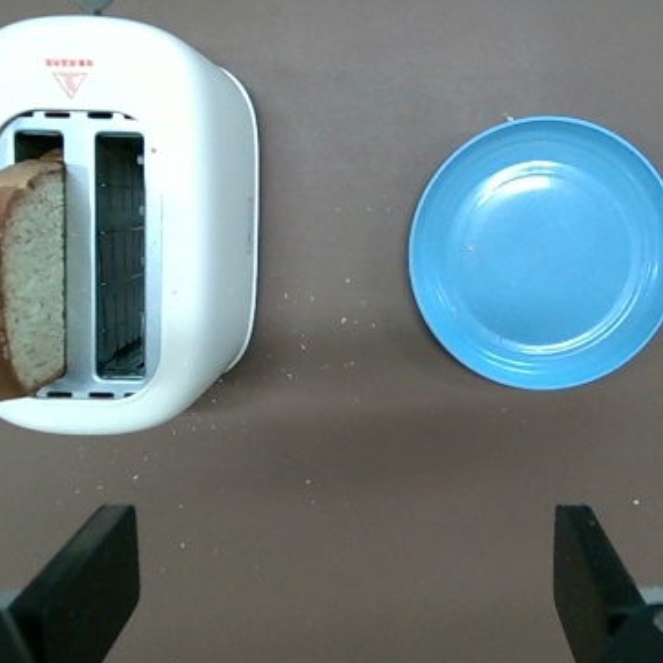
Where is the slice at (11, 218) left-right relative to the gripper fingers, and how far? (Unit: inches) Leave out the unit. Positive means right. -6.1
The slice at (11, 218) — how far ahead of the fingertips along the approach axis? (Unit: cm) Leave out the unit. 14.6
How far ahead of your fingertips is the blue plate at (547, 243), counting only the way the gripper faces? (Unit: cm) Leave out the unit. 36.9
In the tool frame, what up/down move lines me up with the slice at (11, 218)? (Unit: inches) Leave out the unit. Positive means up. 2.5
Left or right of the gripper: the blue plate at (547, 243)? right
